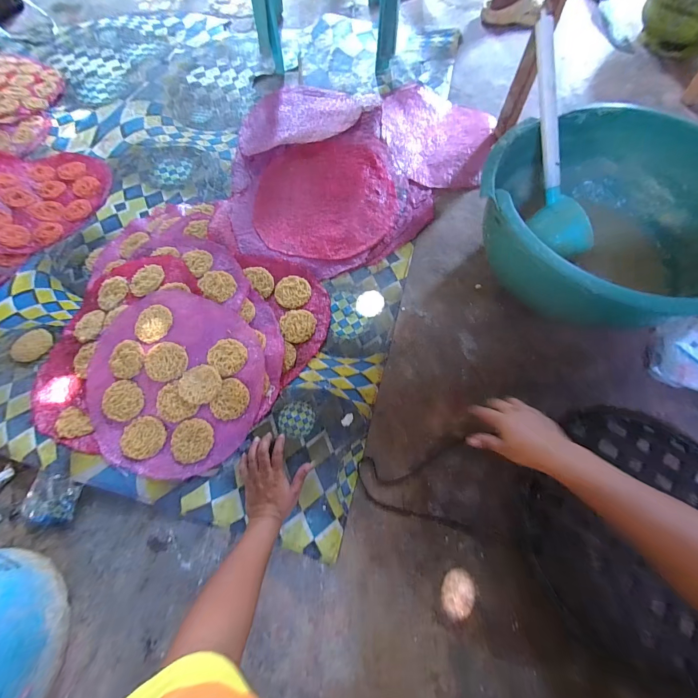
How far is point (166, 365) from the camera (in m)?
0.608
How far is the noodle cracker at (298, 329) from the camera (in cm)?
67.8
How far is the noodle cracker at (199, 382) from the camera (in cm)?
61.3
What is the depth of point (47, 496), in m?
0.545
